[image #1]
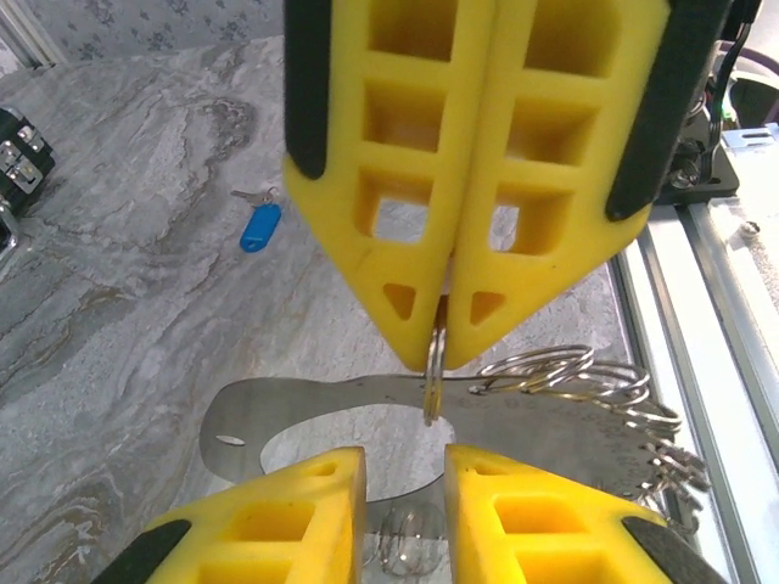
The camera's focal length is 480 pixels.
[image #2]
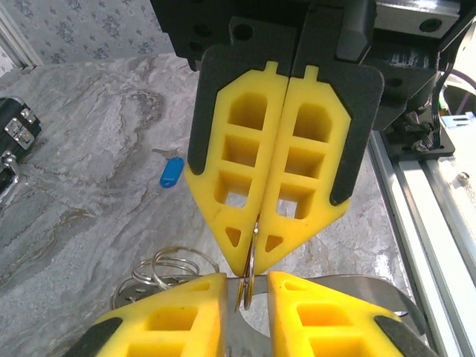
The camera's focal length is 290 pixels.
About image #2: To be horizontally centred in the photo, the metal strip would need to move left.
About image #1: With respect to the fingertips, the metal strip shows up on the right side of the frame.
